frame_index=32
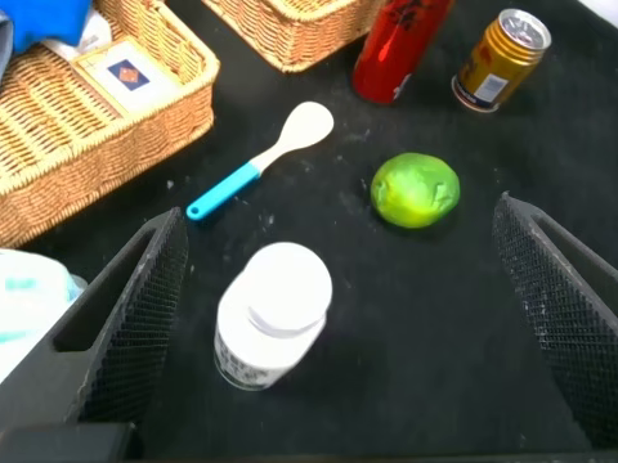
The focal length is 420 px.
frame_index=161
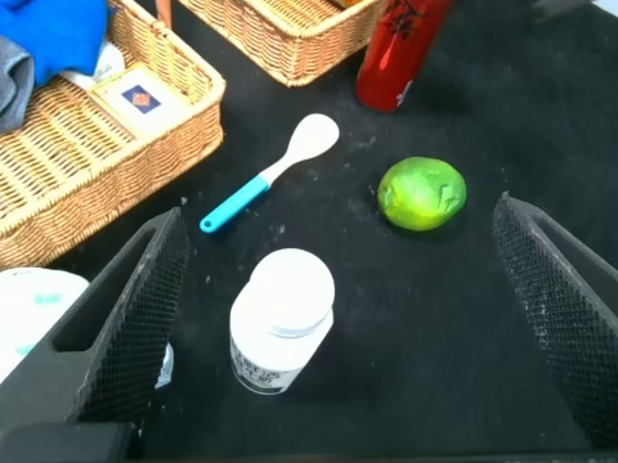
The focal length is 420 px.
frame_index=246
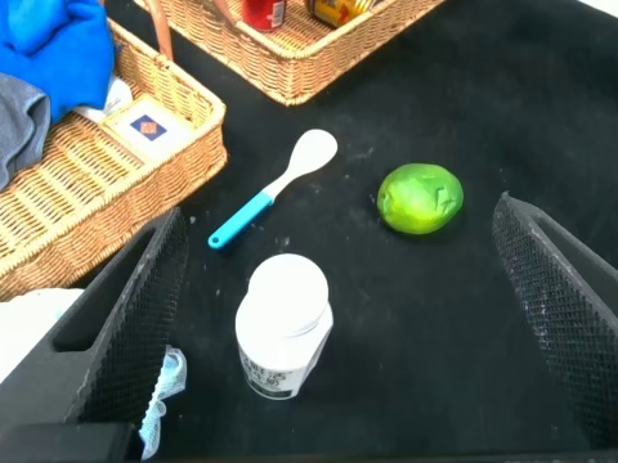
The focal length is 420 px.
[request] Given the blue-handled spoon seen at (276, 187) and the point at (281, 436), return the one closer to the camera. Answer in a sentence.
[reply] Comparing the blue-handled spoon seen at (276, 187) and the point at (281, 436), the smaller distance from the camera belongs to the point at (281, 436).
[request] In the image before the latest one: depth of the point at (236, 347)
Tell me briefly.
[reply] The point at (236, 347) is at a depth of 22.8 centimetres.
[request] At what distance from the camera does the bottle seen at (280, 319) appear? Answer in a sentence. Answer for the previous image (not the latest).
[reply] From where the picture was taken, the bottle seen at (280, 319) is about 18.9 centimetres away.
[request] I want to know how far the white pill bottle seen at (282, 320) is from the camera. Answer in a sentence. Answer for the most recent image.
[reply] The z-distance from the camera to the white pill bottle seen at (282, 320) is 20.4 centimetres.
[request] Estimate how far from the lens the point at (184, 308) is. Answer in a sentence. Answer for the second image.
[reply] From where the picture was taken, the point at (184, 308) is about 32.5 centimetres away.
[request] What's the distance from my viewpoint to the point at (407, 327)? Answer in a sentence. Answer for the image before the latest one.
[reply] From the lens, the point at (407, 327) is about 34.8 centimetres away.
